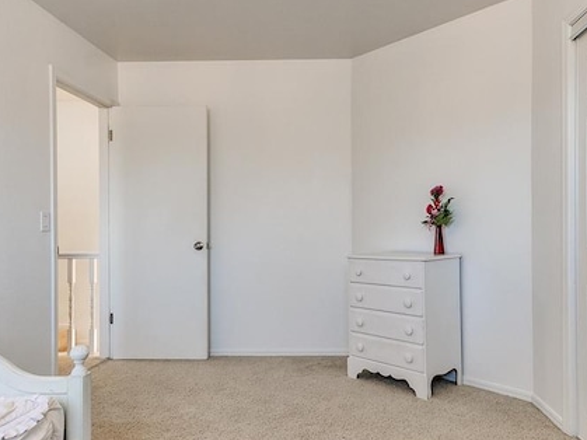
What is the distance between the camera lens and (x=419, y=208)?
3563mm

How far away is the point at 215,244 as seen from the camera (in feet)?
13.5

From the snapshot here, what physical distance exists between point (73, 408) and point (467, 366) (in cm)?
255

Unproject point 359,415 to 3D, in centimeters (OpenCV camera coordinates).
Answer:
(34, 102, 281)

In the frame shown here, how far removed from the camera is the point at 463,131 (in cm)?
330

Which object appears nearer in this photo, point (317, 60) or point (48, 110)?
point (48, 110)

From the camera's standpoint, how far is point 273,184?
4.09m

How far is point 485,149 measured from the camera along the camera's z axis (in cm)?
318

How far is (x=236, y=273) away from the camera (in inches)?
162

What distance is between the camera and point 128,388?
326 cm

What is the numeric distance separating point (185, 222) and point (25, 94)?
1.51 meters

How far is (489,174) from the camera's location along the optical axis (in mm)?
3162

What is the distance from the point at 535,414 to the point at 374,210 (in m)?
1.65

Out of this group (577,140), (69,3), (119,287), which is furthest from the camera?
(119,287)

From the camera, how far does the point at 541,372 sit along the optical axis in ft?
9.36

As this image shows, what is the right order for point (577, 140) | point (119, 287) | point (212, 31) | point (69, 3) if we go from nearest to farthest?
1. point (577, 140)
2. point (69, 3)
3. point (212, 31)
4. point (119, 287)

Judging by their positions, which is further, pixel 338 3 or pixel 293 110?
pixel 293 110

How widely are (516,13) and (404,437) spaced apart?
7.76 feet

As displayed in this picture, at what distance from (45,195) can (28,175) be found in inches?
7.6

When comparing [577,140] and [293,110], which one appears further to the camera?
[293,110]

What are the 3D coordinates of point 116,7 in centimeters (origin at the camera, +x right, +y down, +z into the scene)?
(-103, -123, 296)

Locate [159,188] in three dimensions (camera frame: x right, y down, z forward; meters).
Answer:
(-1.03, -0.24, 3.96)

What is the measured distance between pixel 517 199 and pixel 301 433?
175cm
